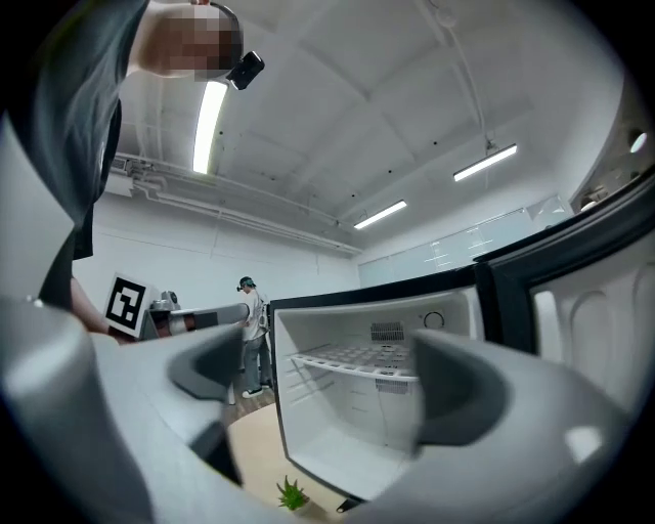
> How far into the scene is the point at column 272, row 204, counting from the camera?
Depth: 3.53 meters.
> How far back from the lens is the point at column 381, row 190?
Somewhere near 3.53 meters.
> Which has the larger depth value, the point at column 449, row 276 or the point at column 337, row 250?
The point at column 337, row 250 is the farther one.
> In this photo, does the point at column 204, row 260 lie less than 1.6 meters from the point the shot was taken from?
nope
